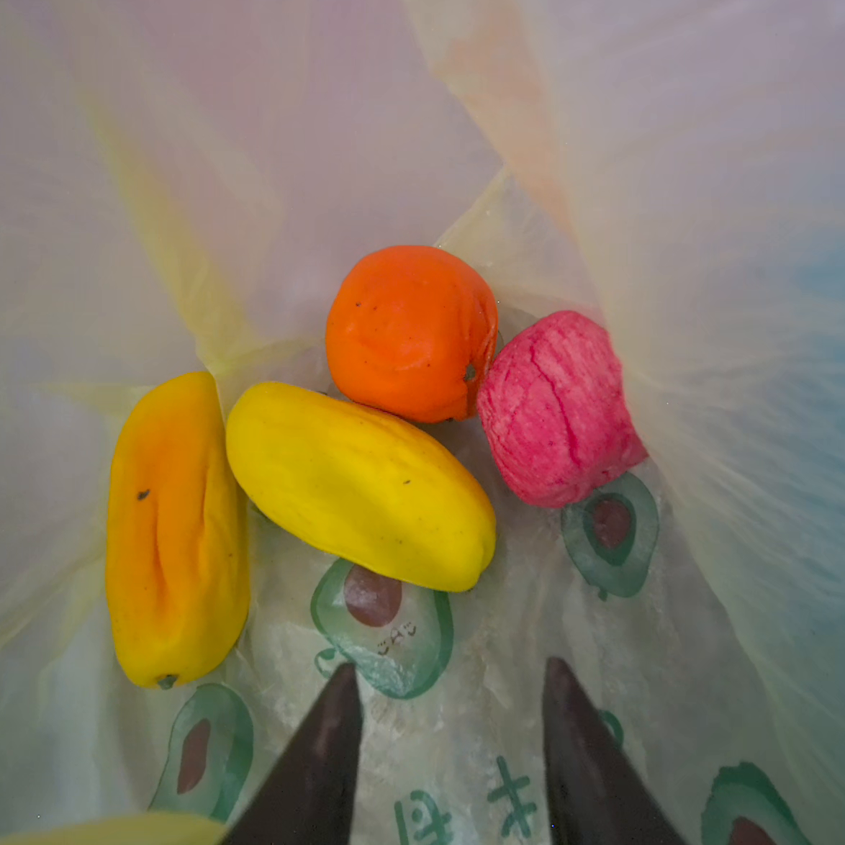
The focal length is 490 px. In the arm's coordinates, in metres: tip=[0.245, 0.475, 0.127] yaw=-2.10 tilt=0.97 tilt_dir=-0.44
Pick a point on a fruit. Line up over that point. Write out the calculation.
Fruit: pixel (358, 484)
Going straight down, the gripper lands at: (479, 689)
Gap right in the image ≈ -0.038 m
Gap up in the image ≈ 0.063 m
Image right, in the arm's axes = (cos(yaw), sin(yaw)) = (cos(-2.10), sin(-2.10)) = (-0.505, -0.863)
Image up, in the arm's axes = (-sin(yaw), cos(yaw)) = (0.863, -0.505)
Move = gap right × image right + gap up × image up = -0.038 × (-0.505, -0.863) + 0.063 × (0.863, -0.505) = (0.074, 0.001) m
New position = tip + move = (0.245, 0.475) + (0.074, 0.001) = (0.319, 0.476) m
Distance to move = √(0.074² + 0.001²) = 0.074 m
Already lined up (within 0.02 m)? 0.074 ≥ 0.02, so no
